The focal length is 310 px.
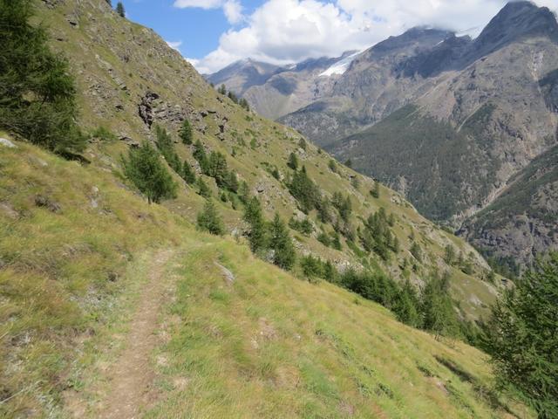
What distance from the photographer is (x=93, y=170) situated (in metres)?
26.3

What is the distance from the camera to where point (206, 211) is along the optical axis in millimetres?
47000

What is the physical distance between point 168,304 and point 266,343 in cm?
403

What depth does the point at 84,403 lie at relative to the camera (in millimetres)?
6918

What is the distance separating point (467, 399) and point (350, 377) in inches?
575

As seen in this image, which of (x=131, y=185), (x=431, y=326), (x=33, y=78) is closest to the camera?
(x=33, y=78)

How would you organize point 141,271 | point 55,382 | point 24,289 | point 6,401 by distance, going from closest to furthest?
point 6,401, point 55,382, point 24,289, point 141,271

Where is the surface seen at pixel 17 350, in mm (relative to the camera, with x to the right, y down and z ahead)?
(-5621, 3021, 6746)

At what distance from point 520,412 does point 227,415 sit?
30.3m

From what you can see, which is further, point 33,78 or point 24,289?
point 33,78

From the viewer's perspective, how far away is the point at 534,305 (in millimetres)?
20891

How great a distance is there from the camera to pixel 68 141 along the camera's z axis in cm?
2681

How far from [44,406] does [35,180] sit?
12014mm

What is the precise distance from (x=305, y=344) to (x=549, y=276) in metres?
18.2

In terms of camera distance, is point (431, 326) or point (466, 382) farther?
point (431, 326)

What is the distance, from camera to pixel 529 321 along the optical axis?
21.1 m

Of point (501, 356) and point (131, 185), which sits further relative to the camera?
point (131, 185)

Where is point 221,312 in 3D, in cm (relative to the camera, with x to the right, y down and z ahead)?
(-230, 406, 1246)

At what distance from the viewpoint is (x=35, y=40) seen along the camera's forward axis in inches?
900

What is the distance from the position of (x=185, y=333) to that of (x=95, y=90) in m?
79.0

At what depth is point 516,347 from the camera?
845 inches

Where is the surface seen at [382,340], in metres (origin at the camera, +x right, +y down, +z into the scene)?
(7.82, 9.86, 23.80)

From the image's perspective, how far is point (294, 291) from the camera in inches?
818
